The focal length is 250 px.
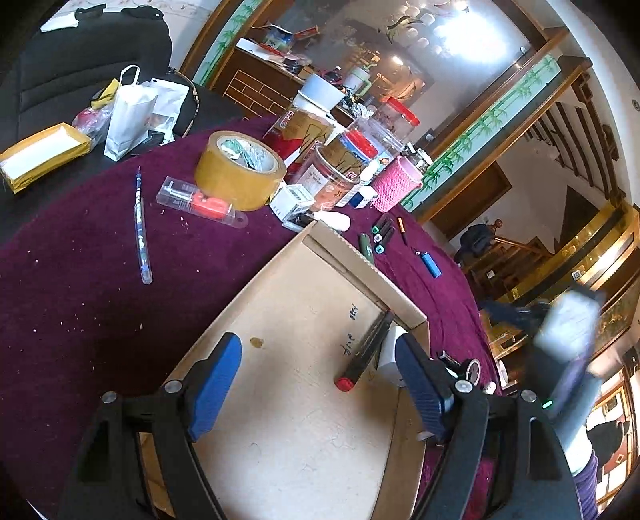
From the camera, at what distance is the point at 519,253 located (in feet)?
9.47

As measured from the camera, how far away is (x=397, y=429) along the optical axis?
20.3 cm

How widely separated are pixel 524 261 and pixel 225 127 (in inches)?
162.34

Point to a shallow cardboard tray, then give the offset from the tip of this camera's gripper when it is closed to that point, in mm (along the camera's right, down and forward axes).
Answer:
(357, 258), offset (47, -48, 166)

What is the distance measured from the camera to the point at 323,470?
146mm

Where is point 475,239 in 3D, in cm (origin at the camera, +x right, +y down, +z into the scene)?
(209.7, -40.0, 279.7)

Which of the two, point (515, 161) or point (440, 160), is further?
point (515, 161)

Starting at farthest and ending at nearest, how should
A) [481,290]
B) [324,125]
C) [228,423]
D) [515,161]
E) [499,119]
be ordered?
[515,161] → [481,290] → [499,119] → [324,125] → [228,423]

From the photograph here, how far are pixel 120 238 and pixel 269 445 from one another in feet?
0.66

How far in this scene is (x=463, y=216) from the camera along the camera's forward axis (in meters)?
4.49

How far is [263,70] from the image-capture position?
0.92 m

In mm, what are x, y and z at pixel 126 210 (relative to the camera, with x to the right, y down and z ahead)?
(-177, -54, 171)

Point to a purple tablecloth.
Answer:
[80, 299]

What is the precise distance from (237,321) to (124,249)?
0.12 metres

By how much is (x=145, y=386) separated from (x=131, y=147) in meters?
0.80

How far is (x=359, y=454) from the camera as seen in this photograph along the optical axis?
17.2cm

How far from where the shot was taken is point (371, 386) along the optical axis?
23.0 centimetres

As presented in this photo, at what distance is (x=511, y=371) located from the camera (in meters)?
1.97

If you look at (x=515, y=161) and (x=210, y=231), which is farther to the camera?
(x=515, y=161)
